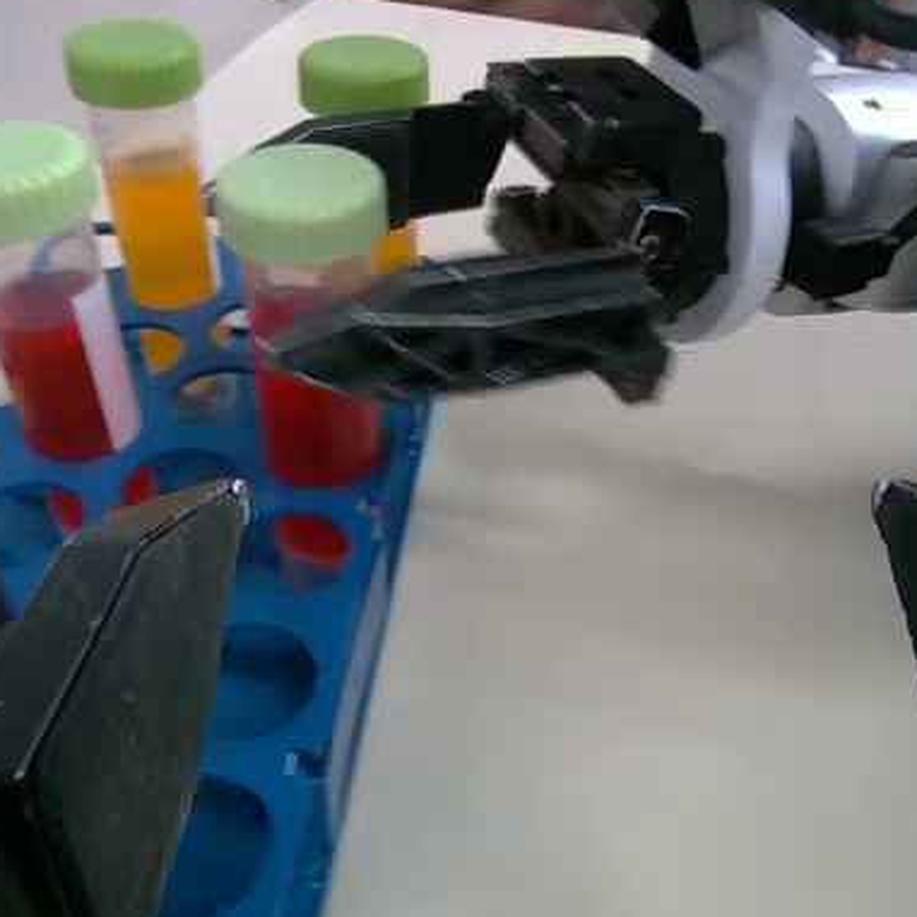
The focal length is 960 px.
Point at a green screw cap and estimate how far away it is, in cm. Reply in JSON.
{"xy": [131, 63], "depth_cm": 23.8}
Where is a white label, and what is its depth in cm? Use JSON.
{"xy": [92, 304], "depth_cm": 21.2}
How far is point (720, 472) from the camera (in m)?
0.30
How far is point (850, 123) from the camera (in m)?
0.22
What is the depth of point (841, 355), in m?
0.36
